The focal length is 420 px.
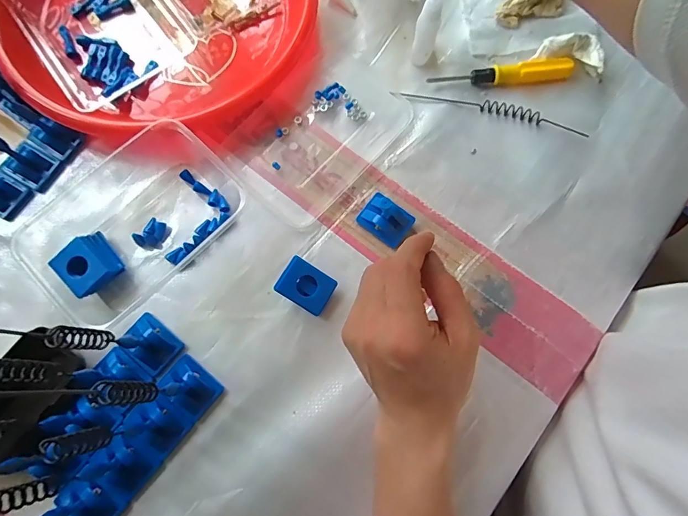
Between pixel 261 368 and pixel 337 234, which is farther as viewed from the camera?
pixel 337 234

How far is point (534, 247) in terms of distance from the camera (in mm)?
373

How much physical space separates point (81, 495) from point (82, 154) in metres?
0.290

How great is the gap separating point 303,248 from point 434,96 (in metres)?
0.201

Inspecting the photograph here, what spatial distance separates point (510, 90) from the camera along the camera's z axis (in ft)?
1.350

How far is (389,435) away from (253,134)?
29.1cm

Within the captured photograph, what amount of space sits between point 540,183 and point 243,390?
32.6 centimetres

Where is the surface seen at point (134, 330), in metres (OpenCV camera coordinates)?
(-0.170, 0.059, 0.341)

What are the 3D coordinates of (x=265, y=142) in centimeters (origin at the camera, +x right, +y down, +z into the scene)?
(-7.4, -11.0, 39.8)

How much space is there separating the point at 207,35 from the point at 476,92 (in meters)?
0.278

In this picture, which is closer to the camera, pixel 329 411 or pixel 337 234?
pixel 329 411

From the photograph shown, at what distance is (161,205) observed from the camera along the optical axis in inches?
14.90

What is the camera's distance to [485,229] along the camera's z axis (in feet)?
1.236

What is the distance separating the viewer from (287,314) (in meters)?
0.353

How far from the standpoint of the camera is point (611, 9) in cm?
19.1

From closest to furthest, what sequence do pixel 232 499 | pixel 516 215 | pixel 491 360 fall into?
pixel 232 499 < pixel 491 360 < pixel 516 215

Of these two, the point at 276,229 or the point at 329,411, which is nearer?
the point at 329,411

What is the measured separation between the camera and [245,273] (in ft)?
1.191

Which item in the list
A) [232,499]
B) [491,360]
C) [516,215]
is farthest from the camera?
[516,215]

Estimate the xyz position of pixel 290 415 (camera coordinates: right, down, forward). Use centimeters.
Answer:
(-4.2, 12.5, 33.1)

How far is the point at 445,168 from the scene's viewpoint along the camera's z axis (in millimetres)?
392

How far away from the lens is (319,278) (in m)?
0.350

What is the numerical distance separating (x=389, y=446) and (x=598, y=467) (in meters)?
0.135
